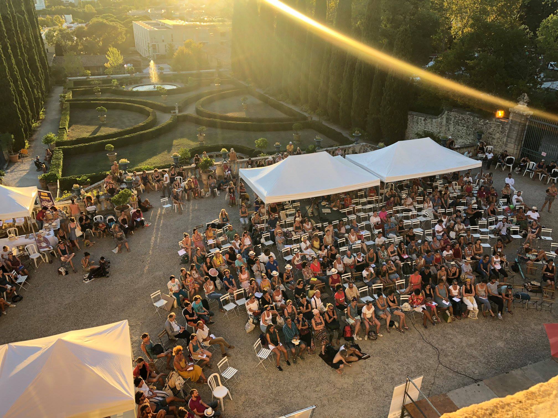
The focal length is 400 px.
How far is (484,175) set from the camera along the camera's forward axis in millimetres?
17484

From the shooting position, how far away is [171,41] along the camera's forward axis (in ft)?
262

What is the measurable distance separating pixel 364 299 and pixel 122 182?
12.9 meters

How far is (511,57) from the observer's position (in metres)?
23.0

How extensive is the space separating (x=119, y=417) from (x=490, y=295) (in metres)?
9.14

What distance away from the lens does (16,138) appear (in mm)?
27703

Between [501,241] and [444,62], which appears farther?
[444,62]

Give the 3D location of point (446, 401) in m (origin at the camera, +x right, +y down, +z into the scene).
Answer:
(3.27, 3.78, 7.85)

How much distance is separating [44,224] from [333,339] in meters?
10.8

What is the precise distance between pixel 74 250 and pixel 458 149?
18.6 m

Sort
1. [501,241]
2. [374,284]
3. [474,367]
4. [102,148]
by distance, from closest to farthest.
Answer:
1. [474,367]
2. [374,284]
3. [501,241]
4. [102,148]

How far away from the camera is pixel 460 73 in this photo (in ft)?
80.3

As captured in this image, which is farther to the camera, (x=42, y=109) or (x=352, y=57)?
(x=42, y=109)

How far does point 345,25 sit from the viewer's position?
30844 millimetres

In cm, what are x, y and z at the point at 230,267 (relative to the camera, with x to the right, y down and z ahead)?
(-149, 180, 1241)

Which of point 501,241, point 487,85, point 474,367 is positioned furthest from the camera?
point 487,85

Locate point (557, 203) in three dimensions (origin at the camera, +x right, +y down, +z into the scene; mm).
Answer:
(11285, -230, 16234)

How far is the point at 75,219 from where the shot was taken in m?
14.8

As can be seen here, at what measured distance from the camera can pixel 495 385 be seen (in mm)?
8258

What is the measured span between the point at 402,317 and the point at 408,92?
19096mm

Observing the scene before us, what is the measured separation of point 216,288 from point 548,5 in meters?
34.8

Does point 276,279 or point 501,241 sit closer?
point 276,279

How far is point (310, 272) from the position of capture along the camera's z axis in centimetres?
1121
